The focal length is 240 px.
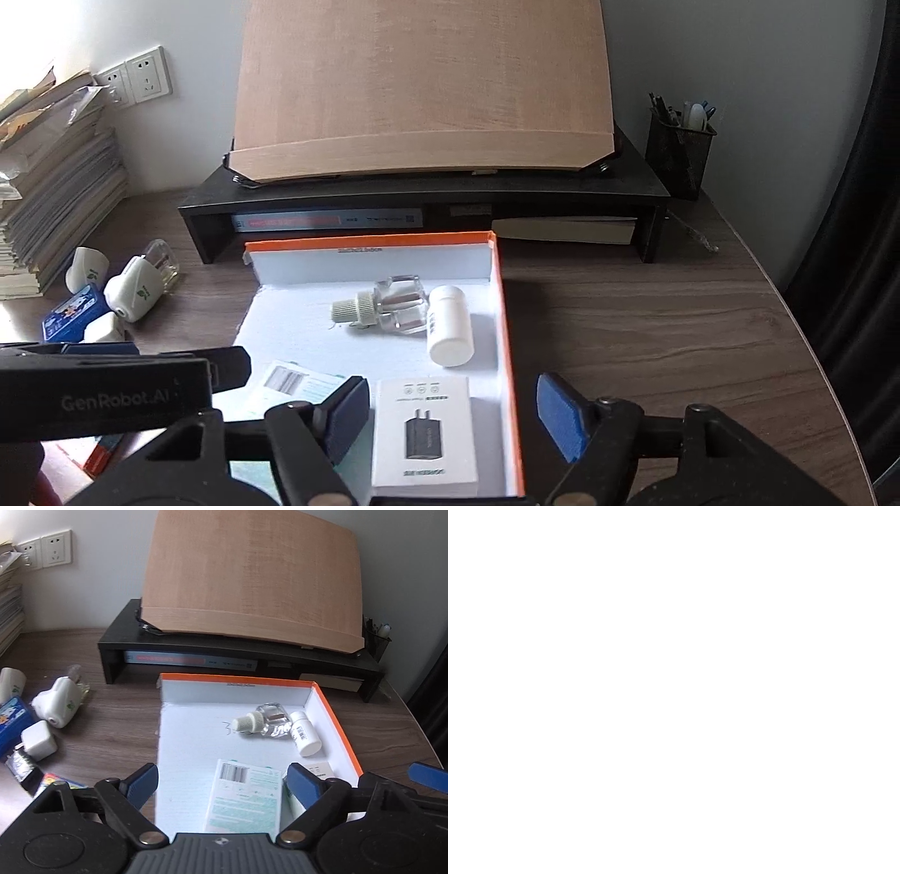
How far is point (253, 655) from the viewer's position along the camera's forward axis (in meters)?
0.340

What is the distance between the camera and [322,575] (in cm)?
36.6

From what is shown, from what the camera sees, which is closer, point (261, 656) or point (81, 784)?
point (81, 784)

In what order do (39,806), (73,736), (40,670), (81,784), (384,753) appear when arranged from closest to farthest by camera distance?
1. (39,806)
2. (81,784)
3. (73,736)
4. (384,753)
5. (40,670)

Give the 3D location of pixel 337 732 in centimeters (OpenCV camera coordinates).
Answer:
(14.7, 5.0, 28.1)

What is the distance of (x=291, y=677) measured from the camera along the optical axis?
0.430m

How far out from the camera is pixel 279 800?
211 millimetres

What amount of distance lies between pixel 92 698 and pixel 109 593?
0.905 feet

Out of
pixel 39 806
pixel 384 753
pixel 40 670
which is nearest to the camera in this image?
pixel 39 806

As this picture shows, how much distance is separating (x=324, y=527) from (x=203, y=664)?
0.365m

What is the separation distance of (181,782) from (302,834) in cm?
20.9

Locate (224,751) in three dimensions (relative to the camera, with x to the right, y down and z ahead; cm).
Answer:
(0.0, 7.2, 28.7)

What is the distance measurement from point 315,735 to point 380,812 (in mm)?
234

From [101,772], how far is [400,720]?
1.764 ft

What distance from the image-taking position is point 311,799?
0.102 m

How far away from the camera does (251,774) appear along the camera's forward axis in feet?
0.756

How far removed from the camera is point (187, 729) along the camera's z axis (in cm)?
30.5

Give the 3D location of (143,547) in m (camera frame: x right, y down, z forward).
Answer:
(-0.164, -0.301, 0.406)

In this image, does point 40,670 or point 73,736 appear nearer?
point 73,736

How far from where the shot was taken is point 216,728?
0.314 meters

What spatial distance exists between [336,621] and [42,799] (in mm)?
447

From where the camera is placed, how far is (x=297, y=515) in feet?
1.134

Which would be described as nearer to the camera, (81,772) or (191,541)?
(81,772)
